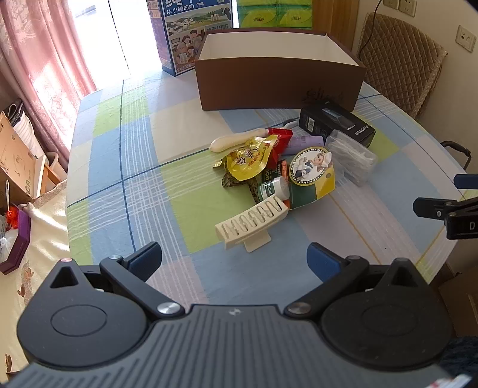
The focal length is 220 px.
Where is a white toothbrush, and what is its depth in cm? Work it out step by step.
Pixel: (239, 138)
Edges: (209, 148), (266, 129)
Size in pixels = √((266 - 209)² + (148 - 129)²) = 60 px
Real size ≈ 11.0 cm
Distance = focal length × real size / size in pixels = 220 × 11.0 / 60 = 40.3 cm
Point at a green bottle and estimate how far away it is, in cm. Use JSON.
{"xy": [273, 189], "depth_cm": 27.9}
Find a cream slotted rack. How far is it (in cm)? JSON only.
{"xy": [252, 220], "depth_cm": 25.2}
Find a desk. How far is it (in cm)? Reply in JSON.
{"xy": [119, 167], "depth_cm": 37.6}
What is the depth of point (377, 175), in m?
0.329
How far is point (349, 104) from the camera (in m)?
0.420
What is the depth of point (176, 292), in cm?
24.8
